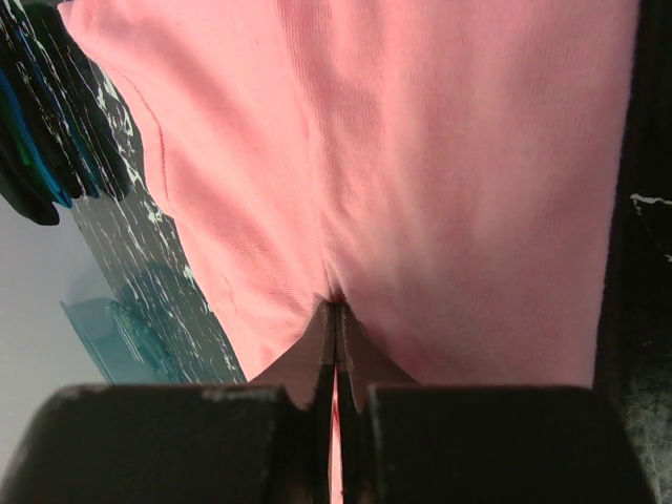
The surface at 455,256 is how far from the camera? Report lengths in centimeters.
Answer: Around 9 cm
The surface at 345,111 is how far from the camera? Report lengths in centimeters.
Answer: Around 10 cm
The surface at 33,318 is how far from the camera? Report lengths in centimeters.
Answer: Around 73 cm
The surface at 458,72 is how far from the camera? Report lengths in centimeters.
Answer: Around 7 cm
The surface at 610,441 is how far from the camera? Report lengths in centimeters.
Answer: Around 3 cm
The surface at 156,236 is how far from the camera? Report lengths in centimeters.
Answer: Around 32 cm
